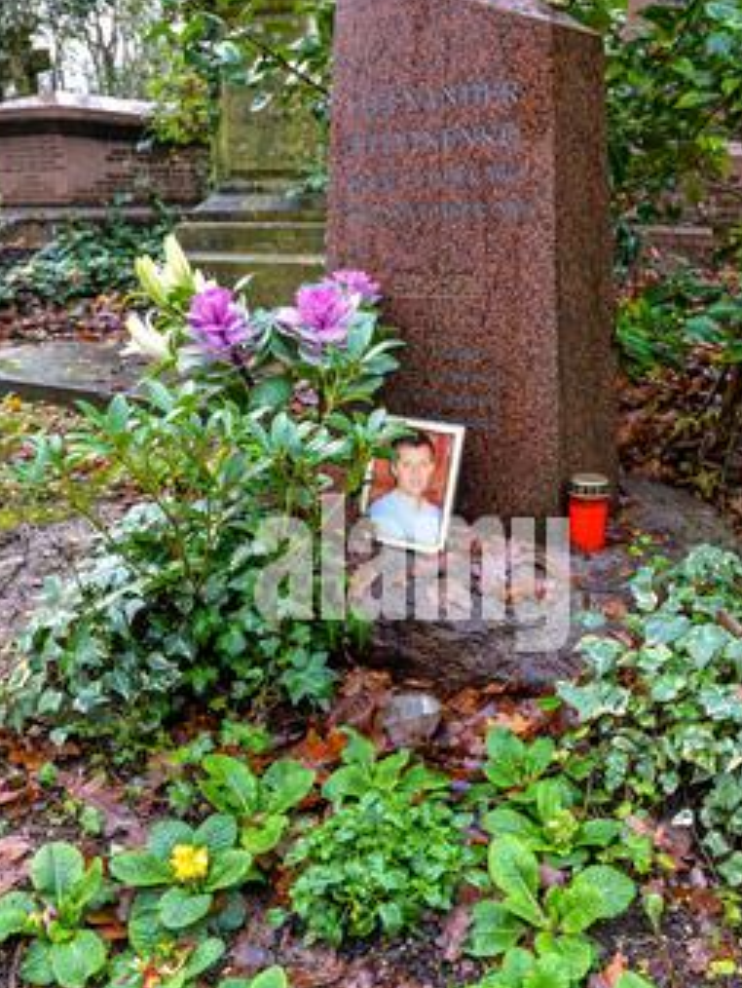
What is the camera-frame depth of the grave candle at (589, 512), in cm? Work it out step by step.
Edge pixels: (590, 472), (586, 554)
True span across the line of sight ≈ 24.5 cm
Span in the image = √((590 − 586)² + (554 − 472)²) = 82 px
Focal length ≈ 970 px
Distance = focal length × true span ÷ span in the image = 970 × 24.5 ÷ 82 = 289.8 cm
